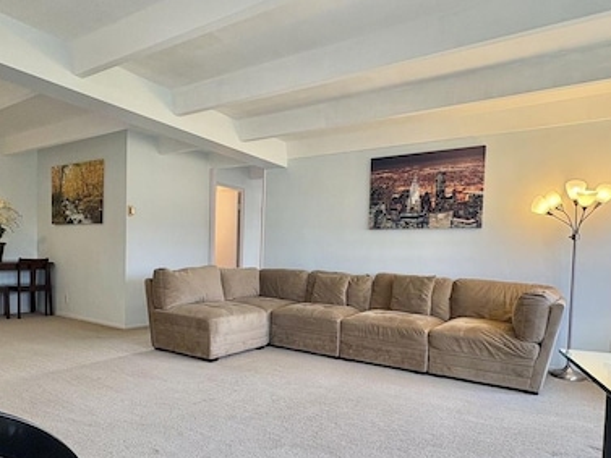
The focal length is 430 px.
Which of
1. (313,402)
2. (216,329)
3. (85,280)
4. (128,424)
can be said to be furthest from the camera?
(85,280)

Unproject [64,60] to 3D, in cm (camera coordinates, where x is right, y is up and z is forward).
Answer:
(-177, 120, 334)

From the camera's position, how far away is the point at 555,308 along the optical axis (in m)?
3.31

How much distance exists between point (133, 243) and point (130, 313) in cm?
89

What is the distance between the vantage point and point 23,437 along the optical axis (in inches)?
34.1

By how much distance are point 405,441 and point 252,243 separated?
4729mm

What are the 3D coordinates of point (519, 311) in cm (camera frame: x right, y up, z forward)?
(169, -67, 340)

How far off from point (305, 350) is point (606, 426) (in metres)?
3.34

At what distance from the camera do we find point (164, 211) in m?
5.88

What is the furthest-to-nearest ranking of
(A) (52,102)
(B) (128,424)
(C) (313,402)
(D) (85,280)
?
(D) (85,280)
(A) (52,102)
(C) (313,402)
(B) (128,424)

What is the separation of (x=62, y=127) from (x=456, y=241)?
16.0 feet

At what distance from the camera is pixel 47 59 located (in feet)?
10.6

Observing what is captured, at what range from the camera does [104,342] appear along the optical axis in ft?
14.9

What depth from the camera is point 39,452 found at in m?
0.90

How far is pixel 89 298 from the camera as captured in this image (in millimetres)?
5823

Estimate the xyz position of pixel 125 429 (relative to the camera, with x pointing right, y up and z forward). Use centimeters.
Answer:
(-102, -115, 232)

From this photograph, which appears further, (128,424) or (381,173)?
(381,173)

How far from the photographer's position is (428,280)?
4.43 metres

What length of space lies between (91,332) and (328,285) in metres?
2.89

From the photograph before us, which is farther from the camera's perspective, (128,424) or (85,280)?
(85,280)

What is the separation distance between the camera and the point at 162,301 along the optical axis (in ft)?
14.0

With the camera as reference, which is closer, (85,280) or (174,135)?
(174,135)

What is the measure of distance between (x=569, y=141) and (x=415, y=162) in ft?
4.70
